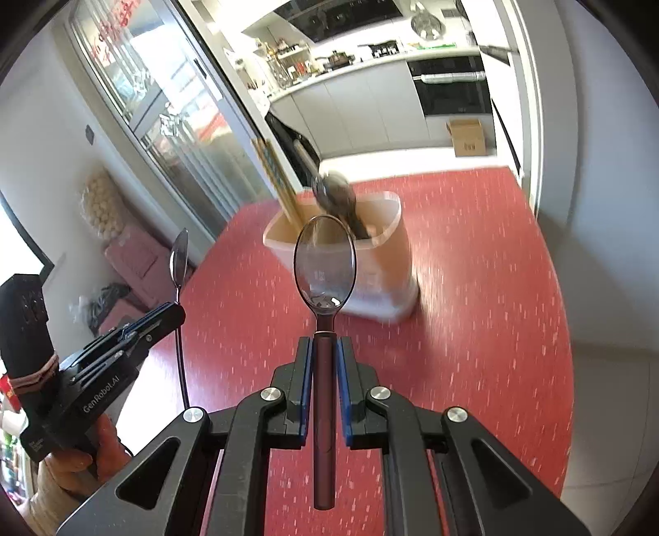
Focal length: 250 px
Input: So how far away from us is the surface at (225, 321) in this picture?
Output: approximately 0.431 m
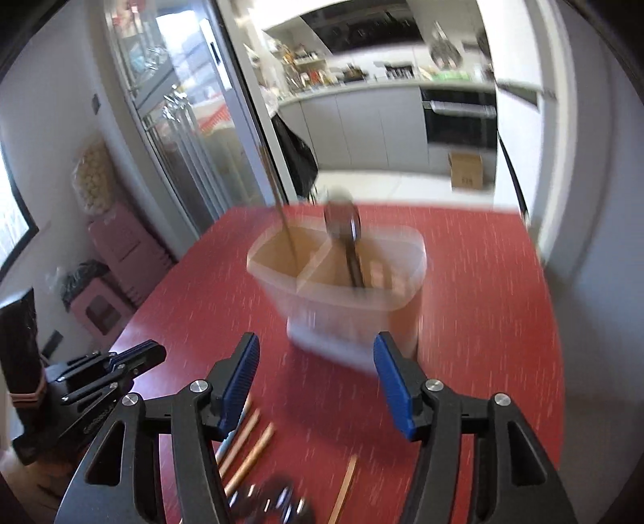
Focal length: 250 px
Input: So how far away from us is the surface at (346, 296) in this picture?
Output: approximately 0.167 m
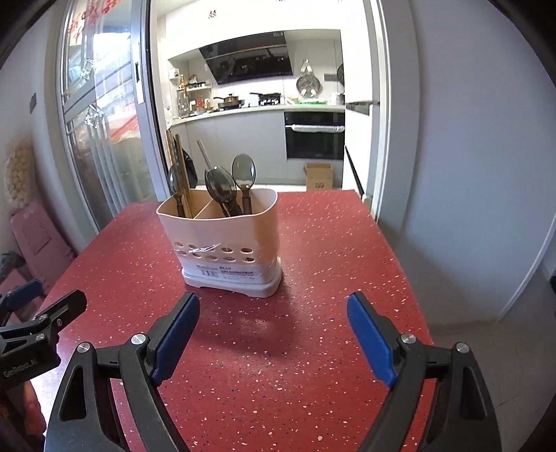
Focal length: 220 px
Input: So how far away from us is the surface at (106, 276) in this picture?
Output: approximately 0.326 m
